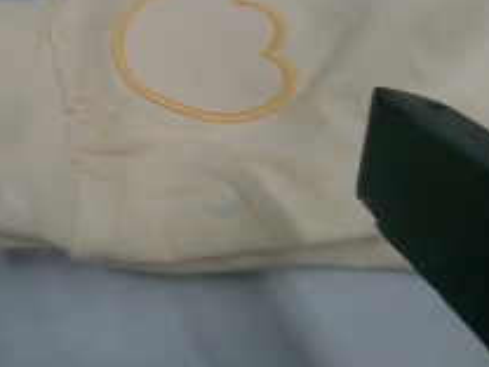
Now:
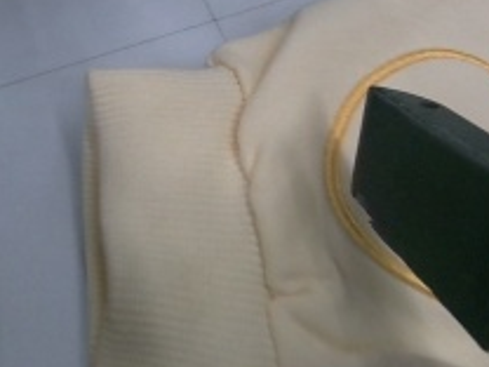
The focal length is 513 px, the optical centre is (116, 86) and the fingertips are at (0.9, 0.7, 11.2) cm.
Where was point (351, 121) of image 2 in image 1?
[131, 21]
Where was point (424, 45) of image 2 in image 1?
out of view
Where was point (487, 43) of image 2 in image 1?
out of view
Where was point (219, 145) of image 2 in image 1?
[39, 36]
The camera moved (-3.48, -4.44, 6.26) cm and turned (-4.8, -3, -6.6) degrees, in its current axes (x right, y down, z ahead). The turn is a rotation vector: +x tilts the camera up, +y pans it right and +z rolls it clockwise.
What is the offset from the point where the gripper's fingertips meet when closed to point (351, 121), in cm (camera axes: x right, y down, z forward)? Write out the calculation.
In image 1: (131, 21)
Lens distortion: small
With the camera's turn undone = (131, 21) rotated by (4.8, 3, 6.6) degrees = (168, -20)
Disparity in x = 168 - 351 = -183 px
Pixels from centre = 168 - 116 = 52 px
Depth = (focal length × move right - pixels from centre × move ahead) / disparity = (513 × (-3.48) - 52 × 6.26) / (-183) = (-1785.24 - 325.52) / (-183) = -2110.76 / (-183) = 11.5 cm
Right of the camera = (x - centre x) × depth / focal length = (351 - 116) × 11.5 / 513 = 5.3 cm
Down from the camera = (y - centre y) × depth / focal length = (121 - 86) × 11.5 / 513 = 0.8 cm
From the fingertips = (right, down, depth) - fingertips = (5.3, 0.8, 11.5) - (0.9, 0.7, 11.2) = (4.4, 0.1, 0.3) cm
Between the fingers? maybe
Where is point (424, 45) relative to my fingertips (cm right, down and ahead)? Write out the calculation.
In image 1: out of view, so can't triangulate
Depth ≈ 12.7 cm
Right of the camera = (x - centre x) × depth / focal length = (424 - 116) × 12.7 / 513 = 7.6 cm
Down from the camera = (y - centre y) × depth / focal length = (45 - 86) × 12.7 / 513 = -1.0 cm
From the fingertips = (right, down, depth) - fingertips = (7.6, -1.0, 12.7) - (0.9, 0.7, 11.2) = (6.7, -1.7, 1.5) cm
Between the fingers? no
